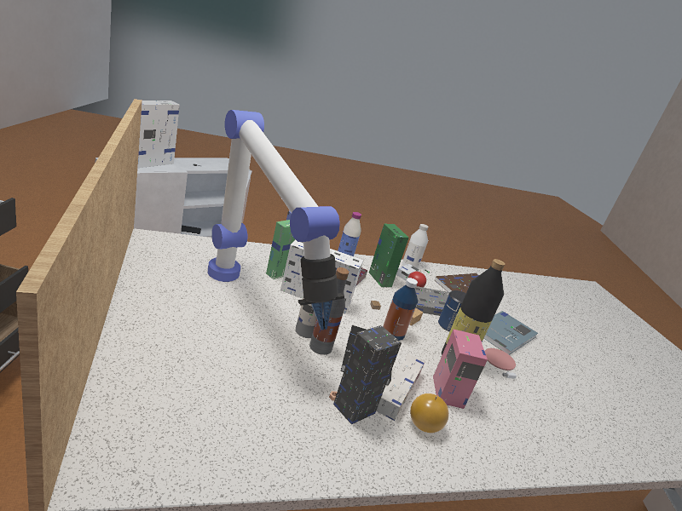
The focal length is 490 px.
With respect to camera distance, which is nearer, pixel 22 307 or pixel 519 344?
pixel 22 307

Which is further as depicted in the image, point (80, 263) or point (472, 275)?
point (472, 275)

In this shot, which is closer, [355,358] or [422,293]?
[355,358]

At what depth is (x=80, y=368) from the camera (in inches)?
34.87

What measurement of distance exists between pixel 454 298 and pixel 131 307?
2.896ft

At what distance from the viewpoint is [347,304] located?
140.3cm

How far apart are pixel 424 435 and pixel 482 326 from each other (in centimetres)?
34.2

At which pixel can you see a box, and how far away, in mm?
[459,368], 1126 mm

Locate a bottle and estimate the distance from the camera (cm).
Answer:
[480, 302], 123.5 cm

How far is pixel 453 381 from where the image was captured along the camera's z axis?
114.3cm

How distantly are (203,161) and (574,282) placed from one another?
183.2 cm

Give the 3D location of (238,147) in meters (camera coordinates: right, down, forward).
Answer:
(-0.265, -0.279, 1.261)

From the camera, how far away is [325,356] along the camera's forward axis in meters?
1.225

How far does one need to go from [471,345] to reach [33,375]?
2.886ft

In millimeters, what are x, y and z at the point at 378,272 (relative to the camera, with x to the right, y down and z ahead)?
(124, 58, 1632)

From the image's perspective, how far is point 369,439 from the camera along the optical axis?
101.9 centimetres

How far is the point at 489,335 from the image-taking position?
148.0 centimetres

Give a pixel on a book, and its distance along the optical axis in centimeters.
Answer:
[508, 333], 152.1 centimeters

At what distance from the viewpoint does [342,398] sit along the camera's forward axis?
1.056m

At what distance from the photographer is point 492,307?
123.7 centimetres
